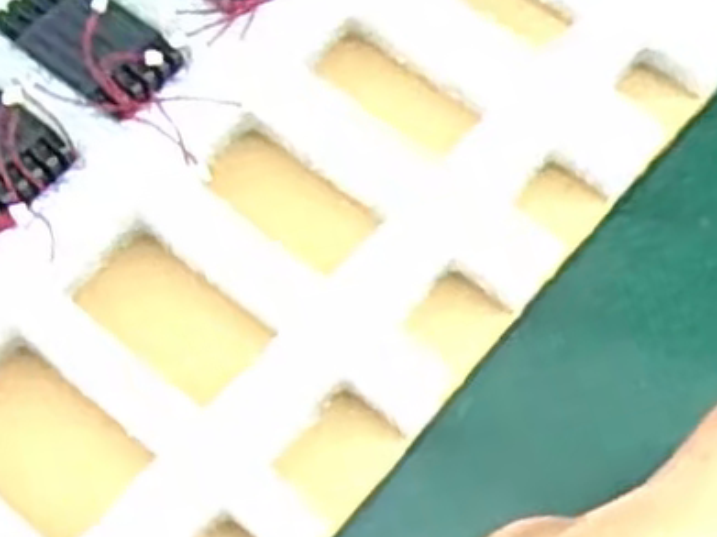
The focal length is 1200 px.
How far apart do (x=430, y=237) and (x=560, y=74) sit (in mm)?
50

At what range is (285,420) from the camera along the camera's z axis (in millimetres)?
226

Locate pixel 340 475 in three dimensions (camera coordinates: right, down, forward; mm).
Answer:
(-3, 39, 228)

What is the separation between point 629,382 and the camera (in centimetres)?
25.1

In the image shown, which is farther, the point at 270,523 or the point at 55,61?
the point at 55,61

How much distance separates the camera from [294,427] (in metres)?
0.227

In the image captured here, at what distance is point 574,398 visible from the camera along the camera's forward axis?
0.818 ft

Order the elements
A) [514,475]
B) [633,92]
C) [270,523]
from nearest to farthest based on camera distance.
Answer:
[270,523] < [514,475] < [633,92]

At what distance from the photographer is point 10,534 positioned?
210 mm

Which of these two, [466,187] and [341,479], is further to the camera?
[466,187]

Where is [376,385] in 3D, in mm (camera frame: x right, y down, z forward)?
(4, 23, 237)

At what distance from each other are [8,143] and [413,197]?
8.5 cm

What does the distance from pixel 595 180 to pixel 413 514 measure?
0.276 ft

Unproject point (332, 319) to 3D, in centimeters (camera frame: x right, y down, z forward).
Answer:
(-0.5, 1.0, 23.9)

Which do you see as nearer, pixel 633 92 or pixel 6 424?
pixel 6 424

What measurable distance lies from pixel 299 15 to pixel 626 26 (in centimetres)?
7.3

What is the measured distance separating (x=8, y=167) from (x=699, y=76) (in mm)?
151

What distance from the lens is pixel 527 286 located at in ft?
0.830

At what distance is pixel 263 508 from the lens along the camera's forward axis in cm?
21.9

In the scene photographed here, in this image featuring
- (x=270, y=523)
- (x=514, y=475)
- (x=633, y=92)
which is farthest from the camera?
(x=633, y=92)

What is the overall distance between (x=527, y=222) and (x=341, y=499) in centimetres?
7.3

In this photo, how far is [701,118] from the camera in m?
0.277

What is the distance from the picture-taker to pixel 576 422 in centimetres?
24.7
